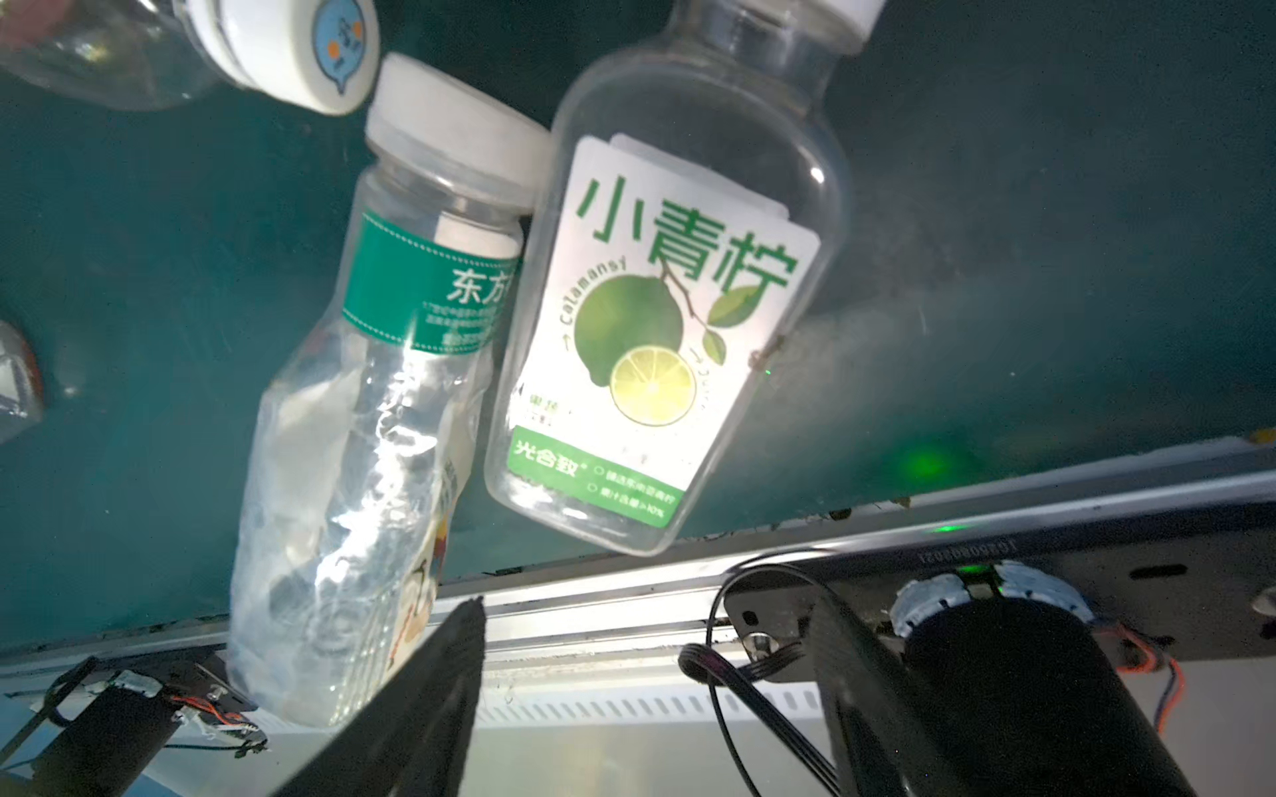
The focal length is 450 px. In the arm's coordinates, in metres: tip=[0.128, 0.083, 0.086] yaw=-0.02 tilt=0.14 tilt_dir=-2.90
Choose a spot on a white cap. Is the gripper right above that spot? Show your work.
White cap: pixel (458, 137)
Going straight down, the gripper lands at: (660, 477)
Gap right in the image ~ -0.049 m
Gap up in the image ~ 0.087 m
Image right, in the arm's axes = (cos(yaw), sin(yaw)) = (cos(-0.02), sin(-0.02)) = (1.000, -0.020)
Image up, in the arm's axes = (-sin(yaw), cos(yaw)) = (0.020, 1.000)
Move = gap right * image right + gap up * image up = -0.049 * (1.000, -0.020) + 0.087 * (0.020, 1.000) = (-0.047, 0.088) m
Goal = tip + move = (0.128, 0.083) + (-0.047, 0.088) = (0.081, 0.171) m
Length of the move = sqrt((-0.047)**2 + 0.088**2) = 0.100 m
Lined up (within 0.02 m)? 0.100 >= 0.02, so no
